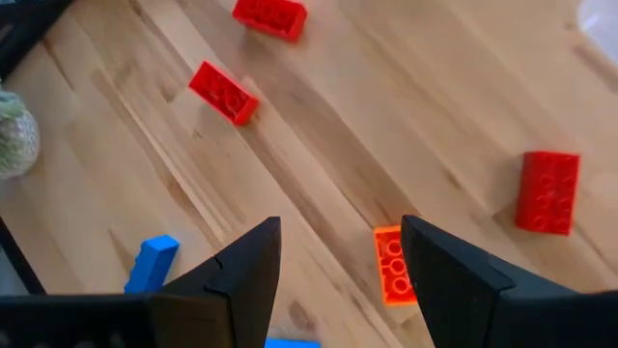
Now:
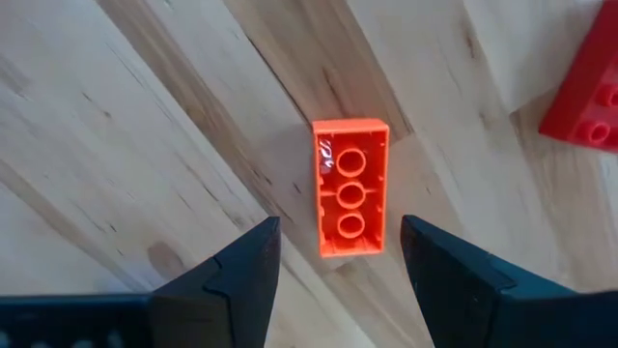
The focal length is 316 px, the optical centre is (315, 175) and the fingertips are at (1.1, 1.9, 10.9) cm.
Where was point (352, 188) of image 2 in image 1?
[397, 262]
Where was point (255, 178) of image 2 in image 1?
[347, 262]
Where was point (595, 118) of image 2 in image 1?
[536, 213]
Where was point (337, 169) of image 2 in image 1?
[388, 252]
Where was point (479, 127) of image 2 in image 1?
[473, 224]
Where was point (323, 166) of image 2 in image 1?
[381, 251]
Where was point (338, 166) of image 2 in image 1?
[388, 250]
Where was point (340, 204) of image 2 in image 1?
[392, 272]
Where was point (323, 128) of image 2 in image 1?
[379, 230]
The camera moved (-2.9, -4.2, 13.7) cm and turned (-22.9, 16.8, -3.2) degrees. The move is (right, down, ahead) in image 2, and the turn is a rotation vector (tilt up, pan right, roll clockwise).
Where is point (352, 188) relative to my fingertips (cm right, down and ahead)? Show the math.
Same point in image 1: (397, 262)
Lens distortion: small
With the camera's turn undone = (397, 262) rotated by (22.9, -16.8, 3.2) degrees = (299, 134)
Parallax in y = 134 - 188 = -54 px
Pixels from centre = 134 - 175 = -41 px
Depth = (focal length · move down - pixels from centre · move ahead) / parallax = (316 · (-4.2) - (-41) · 13.7) / (-54) = (-1327.2 - (-561.7)) / (-54) = -765.5 / (-54) = 14.2 cm
Right of the camera = (x - centre x) · depth / focal length = (352 - 315) · 14.2 / 316 = 1.7 cm
Down from the camera = (y - centre y) · depth / focal length = (188 - 175) · 14.2 / 316 = 0.6 cm
From the fingertips = (right, down, depth) - fingertips = (1.7, 0.6, 14.2) - (1.1, 1.9, 10.9) = (0.6, -1.3, 3.3) cm
Between the fingers? no
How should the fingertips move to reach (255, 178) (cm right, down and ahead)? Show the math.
Same point in image 1: (347, 262)
Lens distortion: small
With the camera's turn undone = (347, 262) rotated by (22.9, -16.8, 3.2) degrees = (251, 132)
Parallax in y = 132 - 178 = -46 px
Pixels from centre = 132 - 175 = -43 px
Depth = (focal length · move down - pixels from centre · move ahead) / parallax = (316 · (-4.2) - (-43) · 13.7) / (-46) = (-1327.2 - (-589.1)) / (-46) = -738.1 / (-46) = 16.0 cm
Right of the camera = (x - centre x) · depth / focal length = (255 - 315) · 16.0 / 316 = -3.0 cm
Down from the camera = (y - centre y) · depth / focal length = (178 - 175) · 16.0 / 316 = 0.2 cm
From the fingertips = (right, down, depth) - fingertips = (-3.0, 0.2, 16.0) - (1.1, 1.9, 10.9) = (-4.1, -1.7, 5.1) cm
Between the fingers? no
